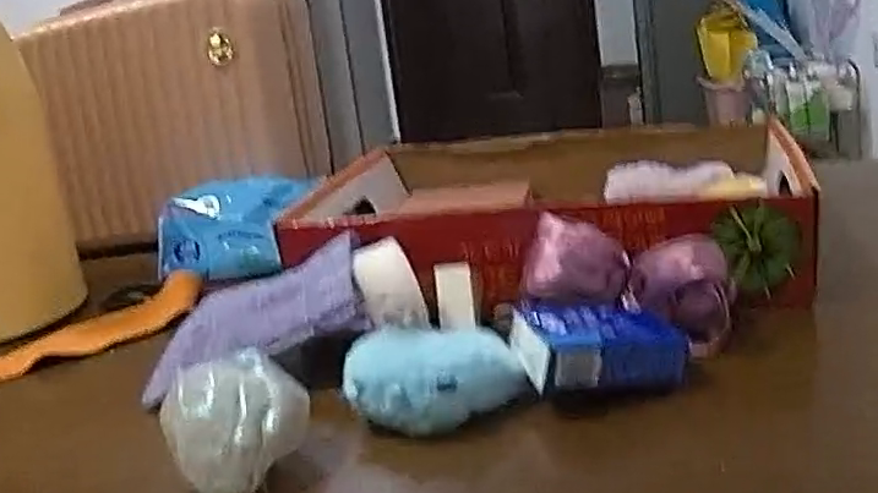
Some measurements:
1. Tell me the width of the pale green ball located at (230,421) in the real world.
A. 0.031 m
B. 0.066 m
B. 0.066 m
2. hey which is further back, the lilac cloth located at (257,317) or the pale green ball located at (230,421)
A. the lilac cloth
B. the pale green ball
A. the lilac cloth
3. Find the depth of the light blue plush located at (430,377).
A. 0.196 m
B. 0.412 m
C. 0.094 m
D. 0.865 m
B. 0.412 m
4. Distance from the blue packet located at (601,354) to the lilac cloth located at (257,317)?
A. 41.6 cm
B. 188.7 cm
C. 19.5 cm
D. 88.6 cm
C. 19.5 cm
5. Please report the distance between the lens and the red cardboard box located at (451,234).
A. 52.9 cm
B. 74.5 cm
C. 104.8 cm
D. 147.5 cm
A. 52.9 cm
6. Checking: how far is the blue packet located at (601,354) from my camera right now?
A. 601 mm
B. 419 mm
B. 419 mm
